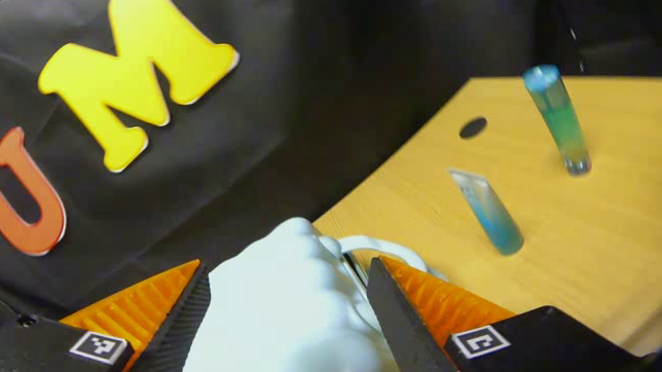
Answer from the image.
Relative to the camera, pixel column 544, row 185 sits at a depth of 32.9 cm.
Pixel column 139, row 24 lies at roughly 42.3 cm from the camera.
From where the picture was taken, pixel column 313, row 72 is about 51.3 cm away.
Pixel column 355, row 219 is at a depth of 54.9 cm.
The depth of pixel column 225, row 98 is 49.5 cm.
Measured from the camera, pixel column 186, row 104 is 48.5 cm away.
